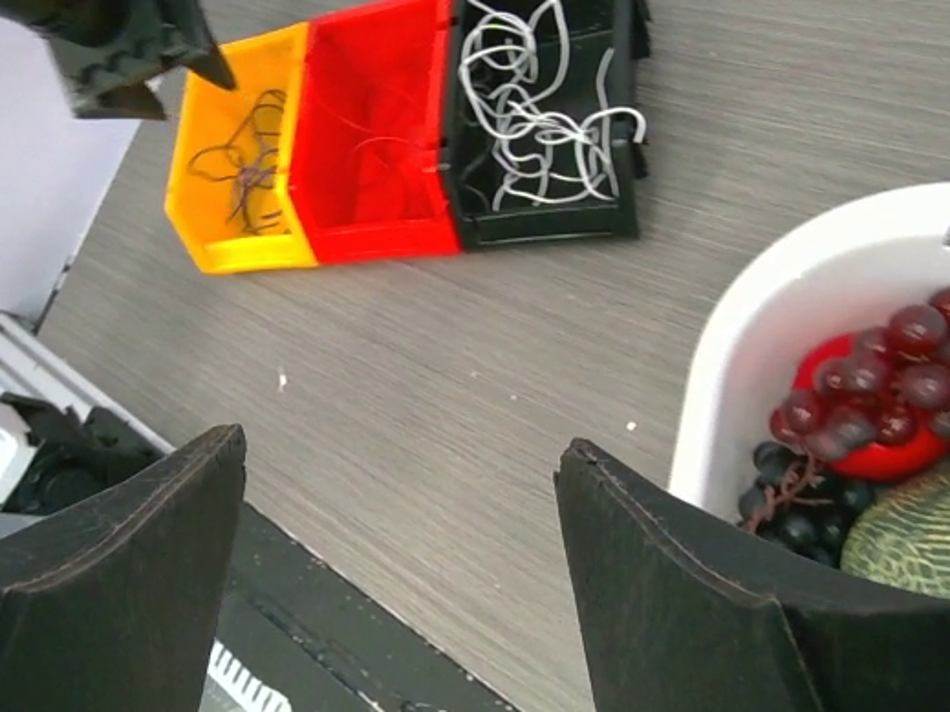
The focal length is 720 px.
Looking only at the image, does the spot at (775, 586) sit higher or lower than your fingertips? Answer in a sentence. The spot at (775, 586) is lower in the image.
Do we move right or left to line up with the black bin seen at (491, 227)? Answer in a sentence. That's right.
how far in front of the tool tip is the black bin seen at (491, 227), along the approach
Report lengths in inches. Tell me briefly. 11.6 inches more.
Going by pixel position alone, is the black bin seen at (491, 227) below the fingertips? No.
